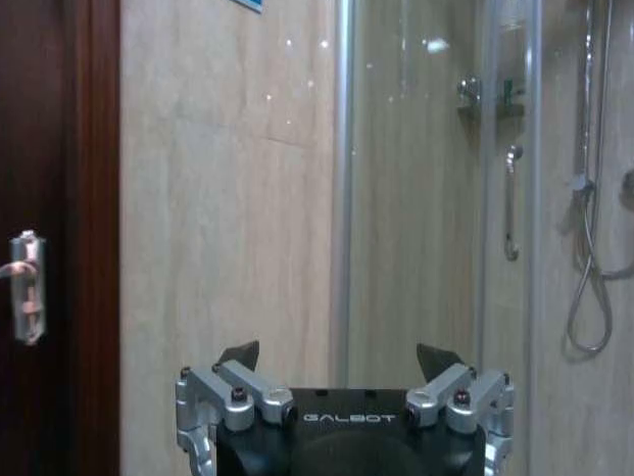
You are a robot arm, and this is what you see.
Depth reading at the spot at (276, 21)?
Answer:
about 79.3 cm
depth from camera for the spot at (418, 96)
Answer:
about 73.6 cm
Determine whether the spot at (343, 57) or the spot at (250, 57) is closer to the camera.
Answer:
the spot at (250, 57)
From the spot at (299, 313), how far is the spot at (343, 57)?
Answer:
about 51.5 cm
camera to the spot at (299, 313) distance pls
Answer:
about 83.7 cm
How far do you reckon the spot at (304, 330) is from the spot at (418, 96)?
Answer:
about 49.5 cm
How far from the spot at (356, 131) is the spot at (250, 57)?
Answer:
about 29.2 cm
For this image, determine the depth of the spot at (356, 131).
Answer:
about 86.6 cm
